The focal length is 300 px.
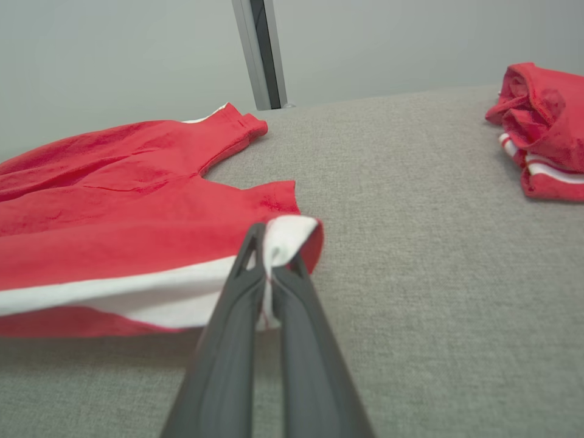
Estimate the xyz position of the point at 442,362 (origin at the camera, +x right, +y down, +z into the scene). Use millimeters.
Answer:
(66, 63, 127)

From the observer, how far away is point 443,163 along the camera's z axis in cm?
23.7

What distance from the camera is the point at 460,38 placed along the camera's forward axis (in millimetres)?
646

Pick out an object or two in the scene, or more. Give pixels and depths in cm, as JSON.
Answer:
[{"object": "folded garment", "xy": [583, 134], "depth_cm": 18.6}]

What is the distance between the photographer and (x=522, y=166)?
0.694 feet

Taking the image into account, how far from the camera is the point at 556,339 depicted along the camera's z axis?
0.427ft

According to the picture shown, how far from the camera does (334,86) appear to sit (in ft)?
2.367

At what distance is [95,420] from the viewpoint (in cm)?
12.2

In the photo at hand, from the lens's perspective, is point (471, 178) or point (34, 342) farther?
point (471, 178)

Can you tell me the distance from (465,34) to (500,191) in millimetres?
604

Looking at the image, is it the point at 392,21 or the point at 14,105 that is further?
the point at 14,105

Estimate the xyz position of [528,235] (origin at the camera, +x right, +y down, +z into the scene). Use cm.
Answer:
(13.6, 1.0, 17.5)

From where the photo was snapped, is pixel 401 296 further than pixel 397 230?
No

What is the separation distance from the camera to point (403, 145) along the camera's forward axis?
0.267 m

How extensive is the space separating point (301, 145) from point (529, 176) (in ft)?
0.585

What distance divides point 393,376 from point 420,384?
1.1cm

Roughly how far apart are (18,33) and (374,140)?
909 mm

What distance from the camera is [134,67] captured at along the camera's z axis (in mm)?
707
